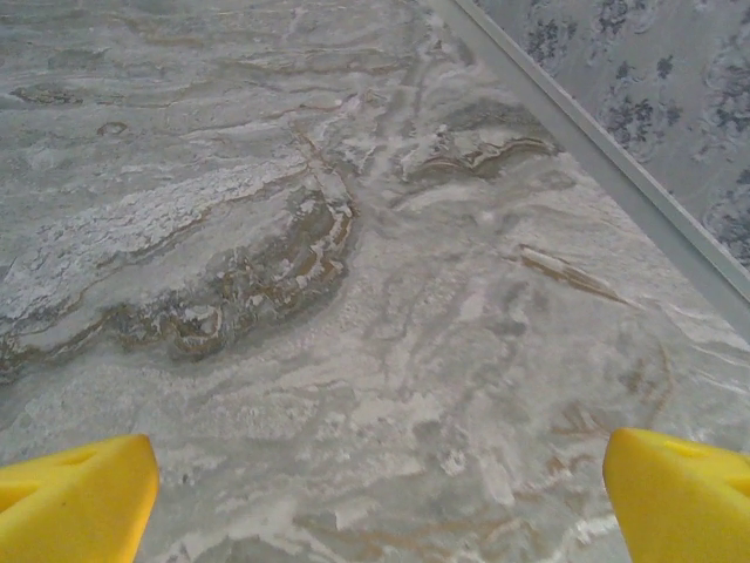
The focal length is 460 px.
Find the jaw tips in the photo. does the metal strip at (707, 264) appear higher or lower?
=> Higher.
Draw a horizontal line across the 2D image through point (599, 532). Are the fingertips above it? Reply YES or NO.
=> YES.
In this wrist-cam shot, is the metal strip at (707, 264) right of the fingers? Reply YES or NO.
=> YES.
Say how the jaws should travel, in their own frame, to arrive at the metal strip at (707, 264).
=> Right: 18.4 cm, down: 2.7 cm, forward: 16.2 cm.
